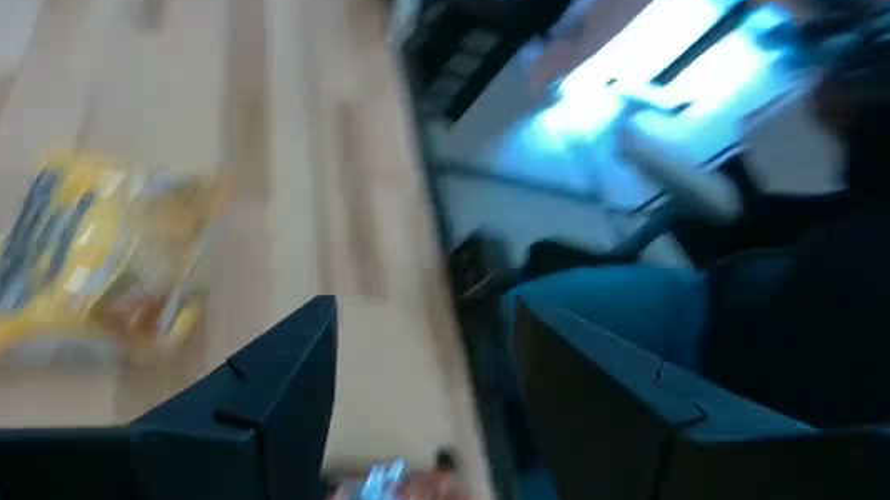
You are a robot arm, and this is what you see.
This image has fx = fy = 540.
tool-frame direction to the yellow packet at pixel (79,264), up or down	down
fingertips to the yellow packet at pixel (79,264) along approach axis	15 cm
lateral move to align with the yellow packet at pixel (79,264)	left 16 cm
